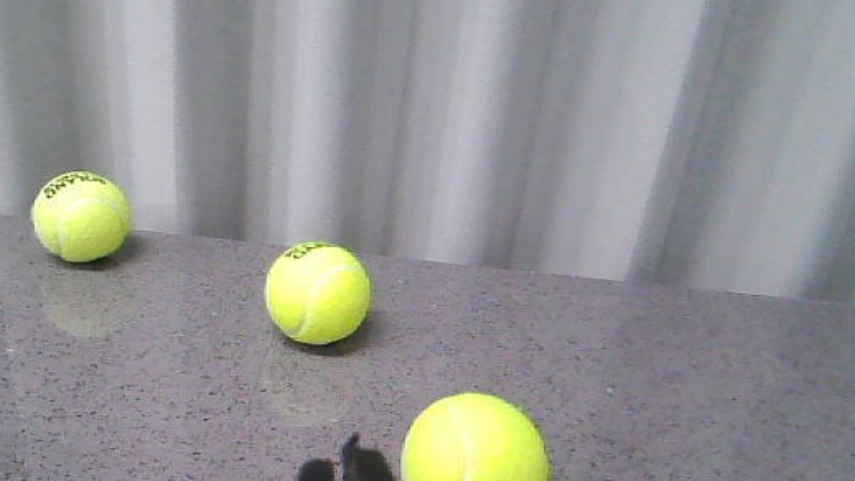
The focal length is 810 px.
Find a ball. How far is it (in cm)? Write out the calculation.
Position in the image: (475, 468)
Opposite edges: (401, 466), (547, 466)
Span in pixels = 547 - 401 = 146 px
Physical span: about 6.7 cm
Depth = focal length * physical span / span in pixels = 810 * 6.7 / 146 = 37.2 cm
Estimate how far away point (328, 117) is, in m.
0.642
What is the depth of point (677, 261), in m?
0.705
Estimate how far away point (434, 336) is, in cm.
55.2
